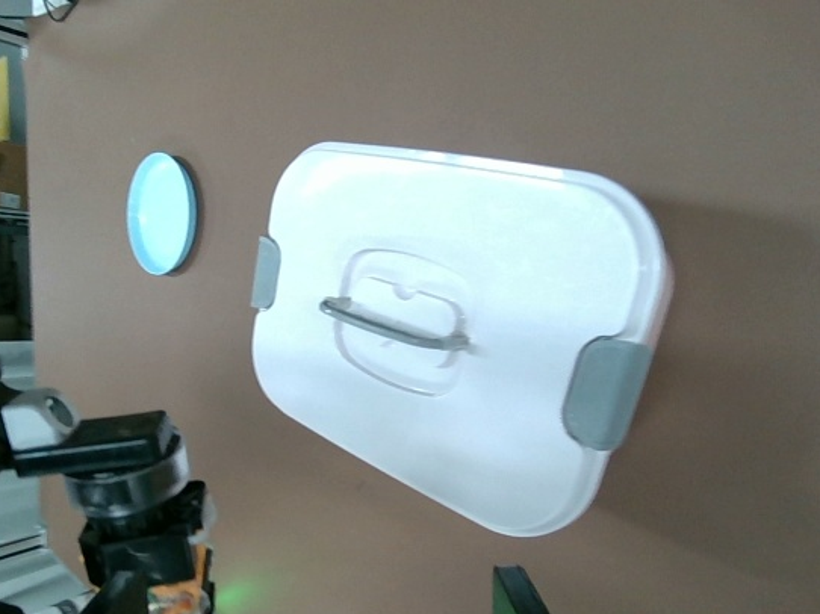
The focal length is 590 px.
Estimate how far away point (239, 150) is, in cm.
78.8
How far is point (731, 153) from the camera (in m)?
0.41
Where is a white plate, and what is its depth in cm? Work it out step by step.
Pixel: (162, 200)
Endpoints: (162, 153), (162, 274)
Span in the image = 274 − 153 = 121 px
Actual span ≈ 18.5 cm
Depth = focal length × actual span ÷ span in the image = 590 × 18.5 ÷ 121 = 90.2 cm
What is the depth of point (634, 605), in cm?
48.6
